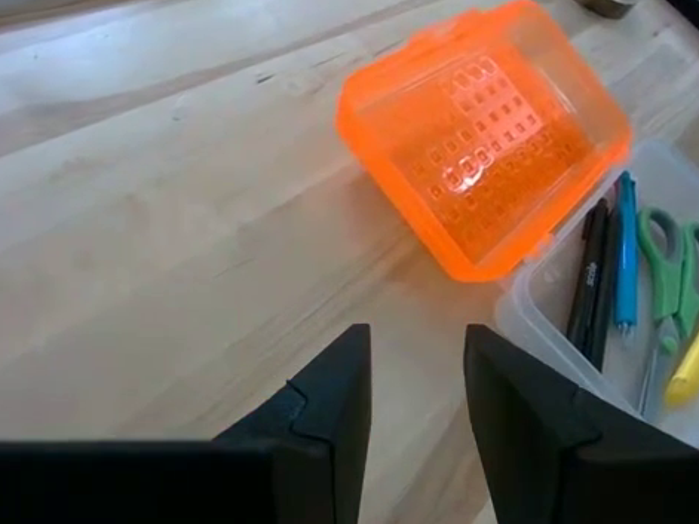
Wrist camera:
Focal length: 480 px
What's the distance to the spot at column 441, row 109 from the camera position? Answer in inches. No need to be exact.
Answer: Maybe 13 in.
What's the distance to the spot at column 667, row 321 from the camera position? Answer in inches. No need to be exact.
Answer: Maybe 12 in.
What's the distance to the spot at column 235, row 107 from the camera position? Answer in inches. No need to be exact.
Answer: Maybe 11 in.
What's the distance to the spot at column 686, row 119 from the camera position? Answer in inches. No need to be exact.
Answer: Maybe 18 in.
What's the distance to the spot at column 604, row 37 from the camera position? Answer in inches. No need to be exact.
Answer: Maybe 19 in.
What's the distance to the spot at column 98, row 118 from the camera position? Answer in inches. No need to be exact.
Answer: Maybe 10 in.
